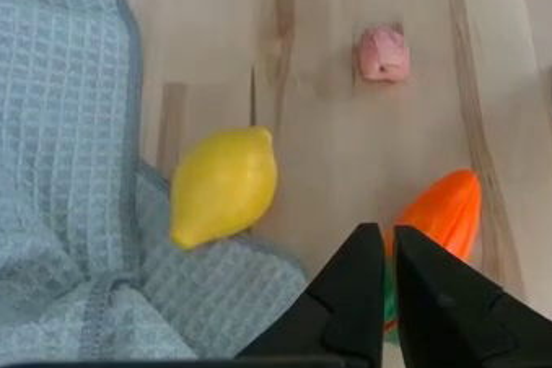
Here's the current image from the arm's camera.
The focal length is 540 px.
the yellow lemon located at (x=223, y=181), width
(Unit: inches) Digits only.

1.7

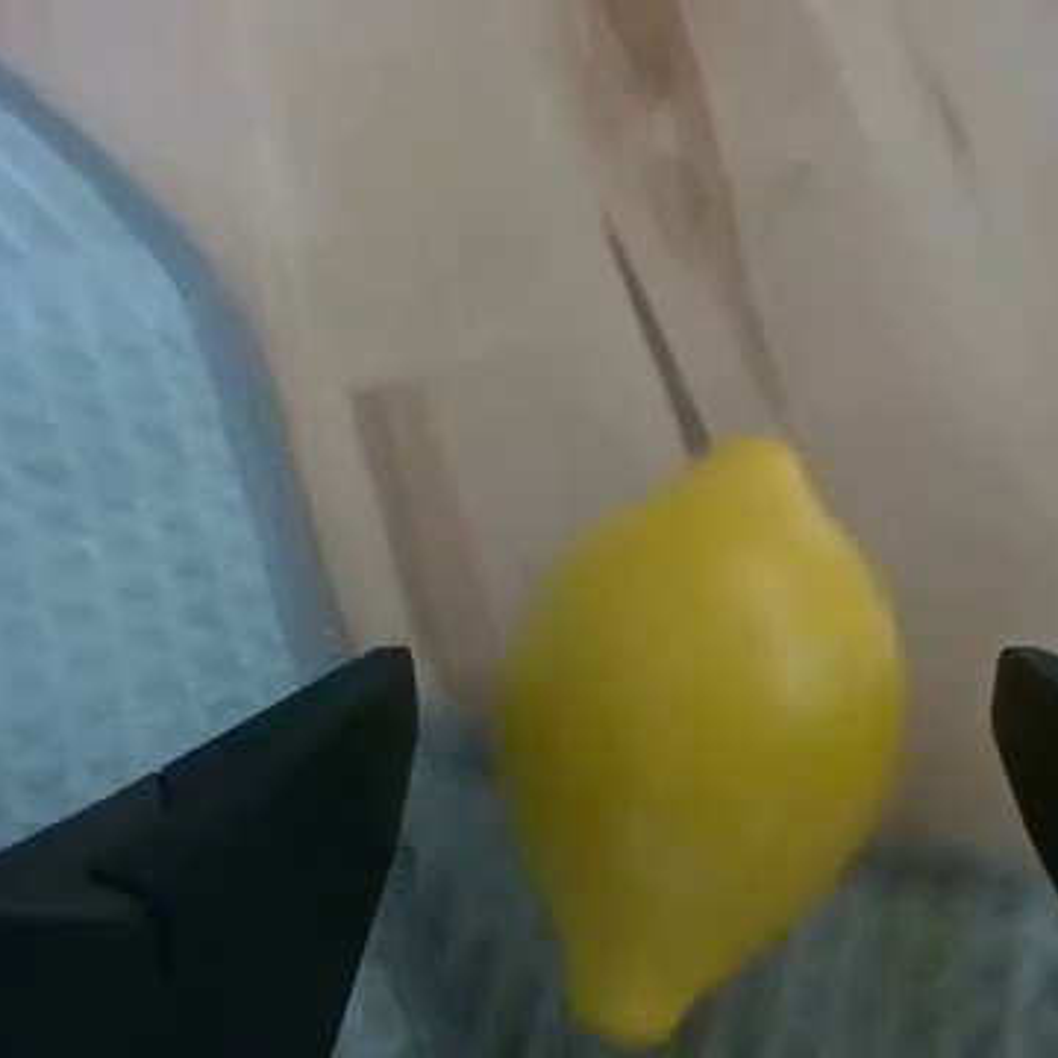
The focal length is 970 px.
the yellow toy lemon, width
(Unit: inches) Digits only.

1.8

